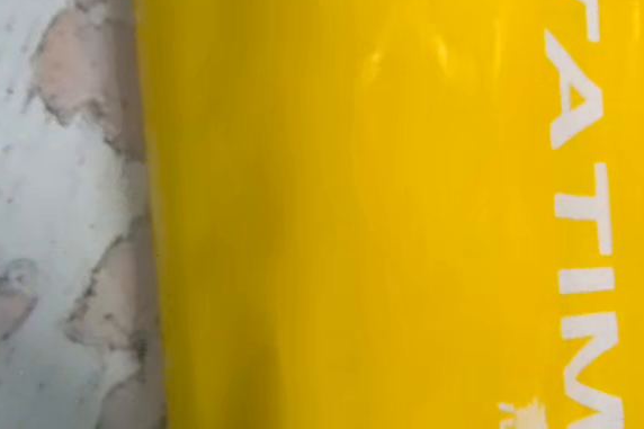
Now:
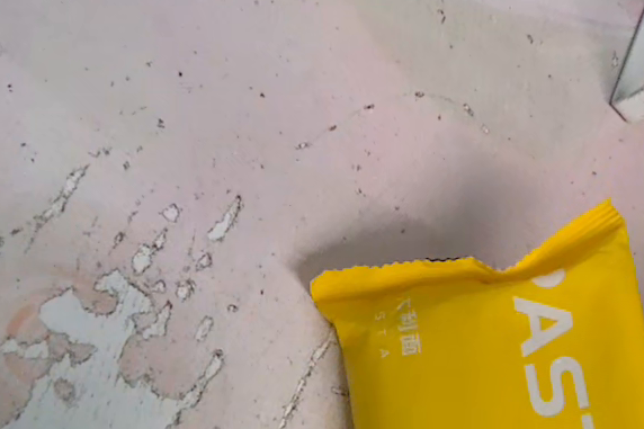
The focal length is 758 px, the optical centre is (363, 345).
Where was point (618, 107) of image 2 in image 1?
out of view
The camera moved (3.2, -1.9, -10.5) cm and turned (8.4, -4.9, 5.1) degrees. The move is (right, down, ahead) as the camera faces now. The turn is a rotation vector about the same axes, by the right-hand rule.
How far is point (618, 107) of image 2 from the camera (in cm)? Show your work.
Match in image 1: out of view, so can't triangulate
Depth by eye ≈ 31.5 cm
